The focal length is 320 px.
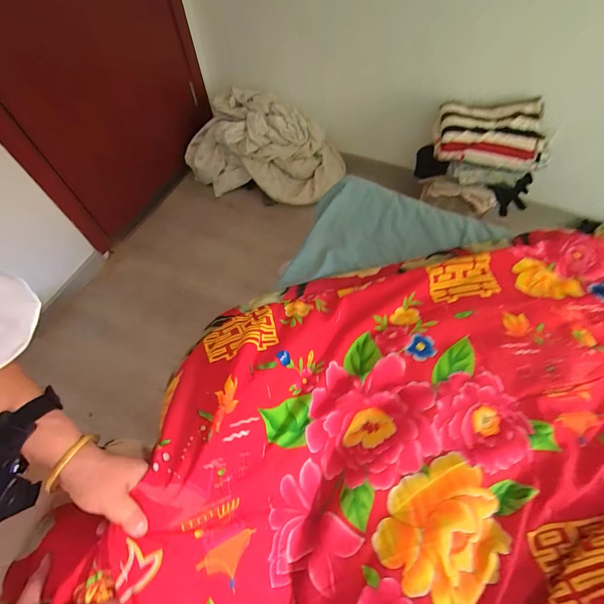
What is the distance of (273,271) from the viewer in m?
1.320

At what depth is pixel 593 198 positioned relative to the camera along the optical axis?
3.982ft

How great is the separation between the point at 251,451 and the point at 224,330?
0.777ft

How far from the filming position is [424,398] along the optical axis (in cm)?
60.6

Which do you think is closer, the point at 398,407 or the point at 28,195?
the point at 398,407

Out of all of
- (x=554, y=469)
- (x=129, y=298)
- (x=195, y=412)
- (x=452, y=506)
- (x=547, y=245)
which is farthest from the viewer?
(x=129, y=298)

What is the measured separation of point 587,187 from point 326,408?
1370 mm

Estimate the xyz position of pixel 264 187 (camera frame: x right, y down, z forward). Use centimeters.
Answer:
(-16.8, -50.5, 142.1)

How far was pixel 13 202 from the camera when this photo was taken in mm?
877

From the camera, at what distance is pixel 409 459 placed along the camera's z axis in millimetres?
553

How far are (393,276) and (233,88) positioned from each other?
99.4 cm

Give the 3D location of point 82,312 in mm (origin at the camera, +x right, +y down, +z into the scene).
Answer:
(-886, 42, 1299)

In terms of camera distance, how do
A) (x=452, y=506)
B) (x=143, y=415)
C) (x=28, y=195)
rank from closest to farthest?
(x=452, y=506), (x=28, y=195), (x=143, y=415)

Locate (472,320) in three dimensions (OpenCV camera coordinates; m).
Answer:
(0.373, 0.041, 0.703)

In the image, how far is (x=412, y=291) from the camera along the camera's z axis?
737 mm

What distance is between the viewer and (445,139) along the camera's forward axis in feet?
3.450

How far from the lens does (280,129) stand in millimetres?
1244

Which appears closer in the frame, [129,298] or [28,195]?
[28,195]

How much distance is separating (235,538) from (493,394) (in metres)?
0.516

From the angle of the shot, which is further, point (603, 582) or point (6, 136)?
point (6, 136)

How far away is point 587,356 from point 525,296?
161 mm

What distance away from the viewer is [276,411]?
53.7 cm

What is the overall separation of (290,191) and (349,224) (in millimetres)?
623
